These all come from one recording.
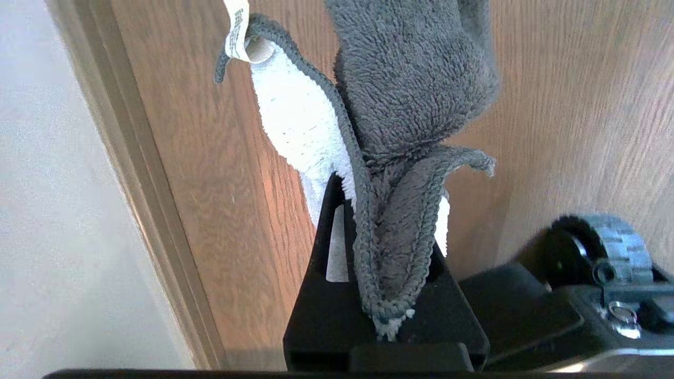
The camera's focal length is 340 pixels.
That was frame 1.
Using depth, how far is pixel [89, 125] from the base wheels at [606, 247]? 616 millimetres
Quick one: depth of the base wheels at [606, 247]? 419 millimetres
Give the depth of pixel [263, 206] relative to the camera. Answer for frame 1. 520 millimetres
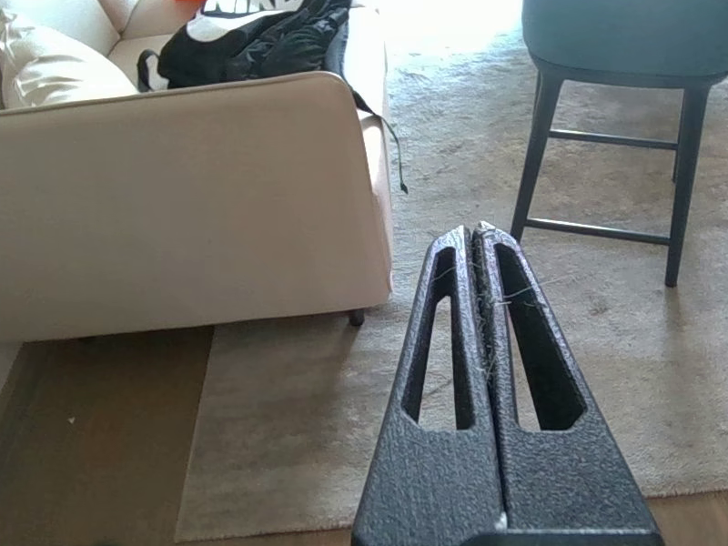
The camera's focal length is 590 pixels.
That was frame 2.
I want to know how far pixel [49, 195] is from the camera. 972 millimetres
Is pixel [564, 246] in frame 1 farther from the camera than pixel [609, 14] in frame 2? no
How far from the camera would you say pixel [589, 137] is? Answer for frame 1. 459 millimetres
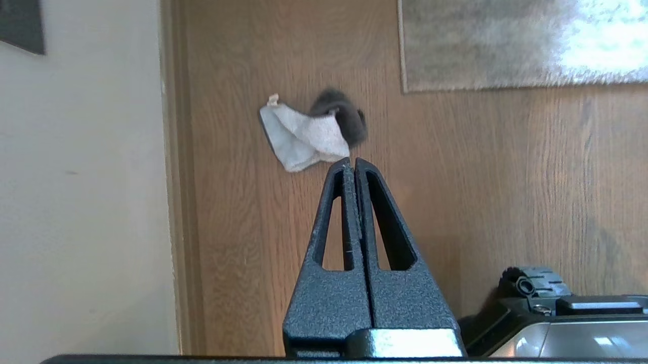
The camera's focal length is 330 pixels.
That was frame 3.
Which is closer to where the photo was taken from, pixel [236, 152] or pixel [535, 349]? pixel [535, 349]
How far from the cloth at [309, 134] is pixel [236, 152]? 161 millimetres
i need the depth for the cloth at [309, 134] 554 millimetres
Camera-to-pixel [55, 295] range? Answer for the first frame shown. 326 millimetres
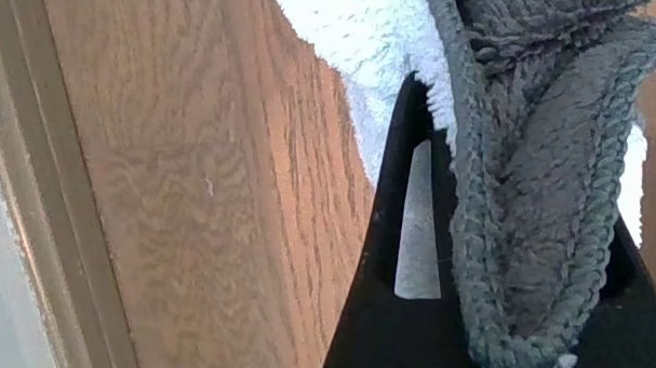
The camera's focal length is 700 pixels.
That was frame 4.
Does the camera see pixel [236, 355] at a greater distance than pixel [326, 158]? yes
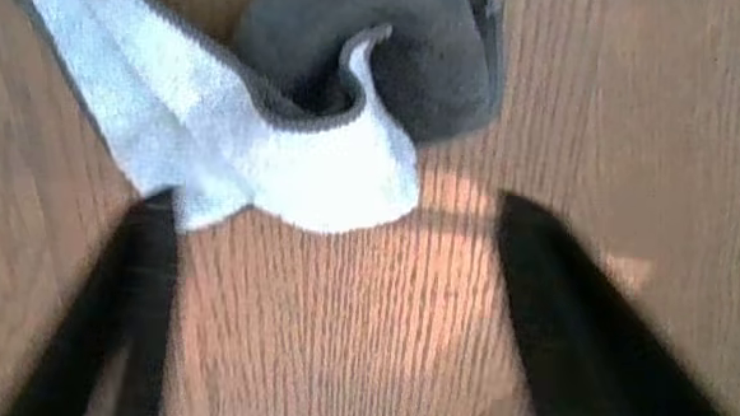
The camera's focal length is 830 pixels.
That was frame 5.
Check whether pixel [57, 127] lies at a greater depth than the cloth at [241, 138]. yes
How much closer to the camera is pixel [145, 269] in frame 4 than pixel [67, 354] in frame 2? 865 millimetres
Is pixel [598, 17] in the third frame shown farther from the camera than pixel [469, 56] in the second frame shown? no
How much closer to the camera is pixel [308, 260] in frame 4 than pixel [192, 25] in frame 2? 658 millimetres
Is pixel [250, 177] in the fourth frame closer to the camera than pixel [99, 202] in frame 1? no
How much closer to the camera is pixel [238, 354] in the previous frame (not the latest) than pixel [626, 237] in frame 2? 616 millimetres
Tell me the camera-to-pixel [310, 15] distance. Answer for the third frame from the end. 610 millimetres
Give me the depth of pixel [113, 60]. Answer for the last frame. 345 millimetres
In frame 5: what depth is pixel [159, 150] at 364 millimetres
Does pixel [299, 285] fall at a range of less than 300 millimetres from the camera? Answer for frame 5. no
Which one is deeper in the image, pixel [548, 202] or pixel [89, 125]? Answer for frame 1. pixel [548, 202]
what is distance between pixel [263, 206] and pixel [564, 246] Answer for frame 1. 434 millimetres
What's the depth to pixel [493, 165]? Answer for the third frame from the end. 620 millimetres
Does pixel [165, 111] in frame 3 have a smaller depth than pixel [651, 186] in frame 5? no
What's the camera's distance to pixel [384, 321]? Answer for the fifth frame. 440 millimetres
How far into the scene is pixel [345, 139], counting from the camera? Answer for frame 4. 508 millimetres
